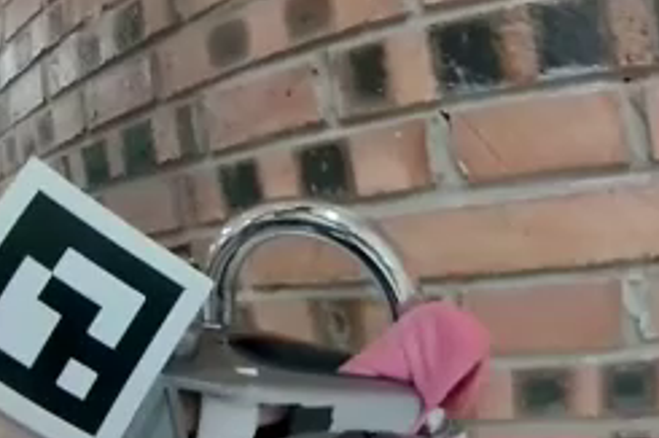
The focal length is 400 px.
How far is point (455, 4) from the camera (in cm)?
24.0
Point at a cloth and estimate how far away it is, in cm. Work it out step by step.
Position in the image: (434, 350)
Edge pixels: (385, 330), (477, 386)
Apparent size = sqrt((477 - 385)^2 + (386 - 330)^2) = 108 px
True size ≈ 5.5 cm
Depth = focal length * true size / apparent size = 400 * 5.5 / 108 = 20.4 cm
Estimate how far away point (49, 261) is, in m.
0.09
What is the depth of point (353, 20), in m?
0.27
